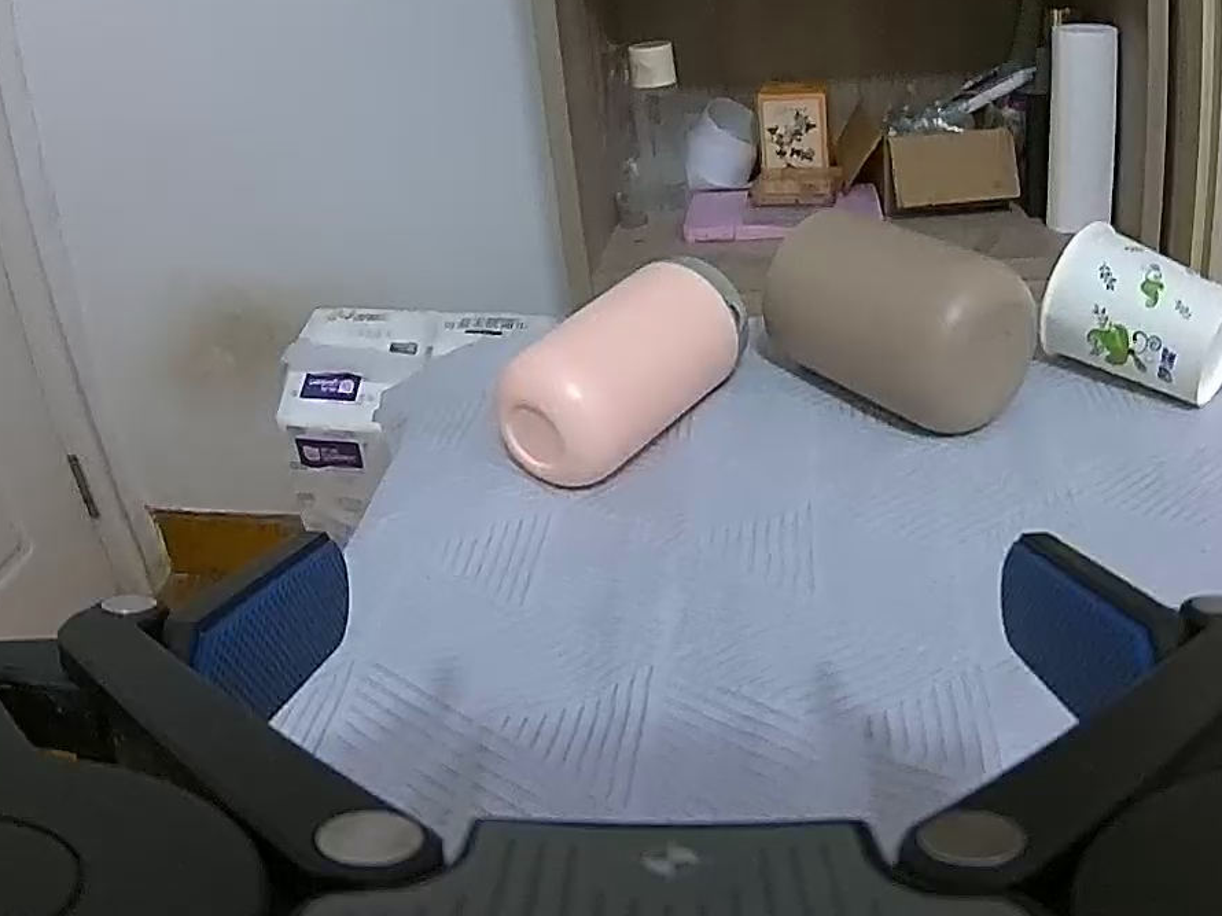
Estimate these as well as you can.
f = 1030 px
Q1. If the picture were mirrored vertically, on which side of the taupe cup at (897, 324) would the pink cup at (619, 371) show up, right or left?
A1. left

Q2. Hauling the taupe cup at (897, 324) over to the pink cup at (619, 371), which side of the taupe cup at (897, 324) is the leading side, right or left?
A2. left

